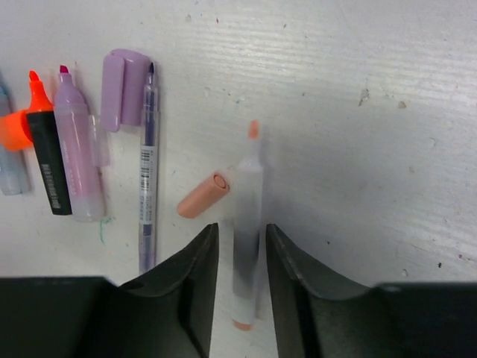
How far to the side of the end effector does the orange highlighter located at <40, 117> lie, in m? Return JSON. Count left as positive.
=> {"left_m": 0.134}
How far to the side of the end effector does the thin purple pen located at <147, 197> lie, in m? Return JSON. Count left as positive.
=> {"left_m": 0.057}
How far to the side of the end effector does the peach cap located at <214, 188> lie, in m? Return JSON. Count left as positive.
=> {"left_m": 0.015}
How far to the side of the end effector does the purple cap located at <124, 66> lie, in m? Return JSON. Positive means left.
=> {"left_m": 0.062}
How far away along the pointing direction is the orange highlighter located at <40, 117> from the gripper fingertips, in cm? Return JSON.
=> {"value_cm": 7.4}
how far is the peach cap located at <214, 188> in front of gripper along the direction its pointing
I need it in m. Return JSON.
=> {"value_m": 0.018}
